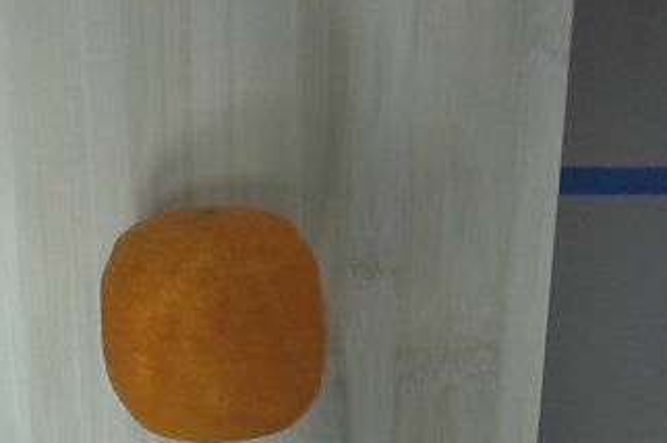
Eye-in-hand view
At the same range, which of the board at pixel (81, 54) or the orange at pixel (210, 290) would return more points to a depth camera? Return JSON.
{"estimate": "the board"}
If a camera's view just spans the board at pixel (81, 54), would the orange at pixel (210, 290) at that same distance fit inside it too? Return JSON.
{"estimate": "yes"}
